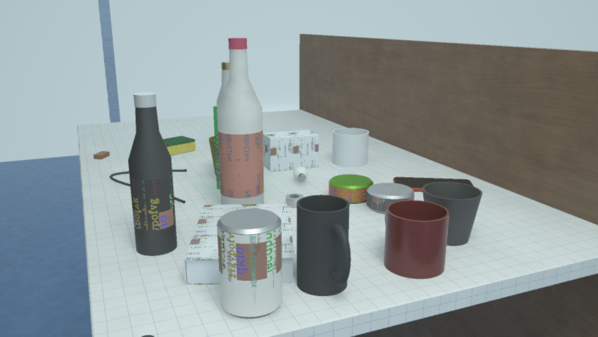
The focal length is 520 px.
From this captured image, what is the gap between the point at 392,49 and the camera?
137.8cm

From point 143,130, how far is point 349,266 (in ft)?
1.116

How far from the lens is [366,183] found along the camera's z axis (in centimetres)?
97.8

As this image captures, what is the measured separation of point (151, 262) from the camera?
0.737 m

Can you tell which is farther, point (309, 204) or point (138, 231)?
point (138, 231)

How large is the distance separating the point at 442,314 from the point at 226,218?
0.882 meters

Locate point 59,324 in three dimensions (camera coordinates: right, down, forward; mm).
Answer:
(-1034, 672, 2247)

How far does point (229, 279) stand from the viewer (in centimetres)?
58.8

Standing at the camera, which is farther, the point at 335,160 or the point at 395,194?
the point at 335,160

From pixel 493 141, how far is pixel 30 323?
6.856 ft

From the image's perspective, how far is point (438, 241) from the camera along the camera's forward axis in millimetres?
683

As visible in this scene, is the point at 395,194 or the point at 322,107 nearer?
the point at 395,194

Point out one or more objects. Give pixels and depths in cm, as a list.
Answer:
- bulb [300,173]: 108.8 cm
- can [250,262]: 57.5 cm
- bottle [151,182]: 72.8 cm

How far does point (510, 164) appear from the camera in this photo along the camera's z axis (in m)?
1.037

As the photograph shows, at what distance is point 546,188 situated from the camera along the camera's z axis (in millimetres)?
962

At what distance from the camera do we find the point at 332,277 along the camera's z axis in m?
0.636

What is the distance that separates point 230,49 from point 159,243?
12.78 inches

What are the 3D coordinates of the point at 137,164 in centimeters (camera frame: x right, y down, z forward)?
(-22.4, -0.5, 72.2)
